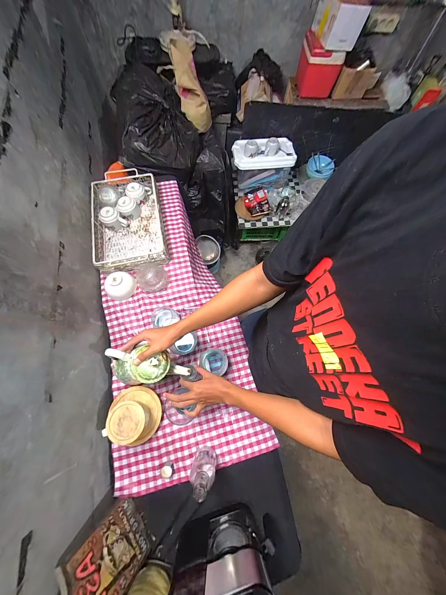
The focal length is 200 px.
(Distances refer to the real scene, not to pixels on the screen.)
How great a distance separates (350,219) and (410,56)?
6.774 feet

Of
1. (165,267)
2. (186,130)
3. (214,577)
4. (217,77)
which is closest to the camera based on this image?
(214,577)

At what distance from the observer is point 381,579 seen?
0.985 m

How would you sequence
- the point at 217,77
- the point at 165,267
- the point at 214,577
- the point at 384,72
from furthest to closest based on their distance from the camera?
the point at 384,72, the point at 217,77, the point at 165,267, the point at 214,577

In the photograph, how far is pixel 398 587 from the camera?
3.206 feet

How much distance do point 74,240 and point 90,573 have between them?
2.754ft

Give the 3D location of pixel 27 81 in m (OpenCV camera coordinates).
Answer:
(-0.589, -0.652, 0.603)

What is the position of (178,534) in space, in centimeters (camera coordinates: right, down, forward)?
(-12.2, 64.9, 54.8)

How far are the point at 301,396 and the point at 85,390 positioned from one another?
0.587 meters

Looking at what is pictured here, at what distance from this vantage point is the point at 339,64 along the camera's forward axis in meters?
1.182

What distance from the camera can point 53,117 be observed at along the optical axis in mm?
707

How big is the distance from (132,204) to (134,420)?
2.613 ft

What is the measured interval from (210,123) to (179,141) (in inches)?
11.19

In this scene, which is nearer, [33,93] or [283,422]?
[283,422]

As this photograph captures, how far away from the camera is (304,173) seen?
156.8cm

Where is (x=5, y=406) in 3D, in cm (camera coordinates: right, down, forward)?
(-38.4, 19.2, 35.4)

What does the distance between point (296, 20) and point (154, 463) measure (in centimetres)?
231.2

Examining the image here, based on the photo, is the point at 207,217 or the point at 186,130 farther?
the point at 207,217

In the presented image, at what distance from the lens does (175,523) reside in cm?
56.3

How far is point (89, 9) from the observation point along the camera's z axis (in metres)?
1.043

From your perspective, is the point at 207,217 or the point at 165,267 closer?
the point at 165,267

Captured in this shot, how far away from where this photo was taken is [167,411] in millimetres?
625

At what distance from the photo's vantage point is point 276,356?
1.350ft
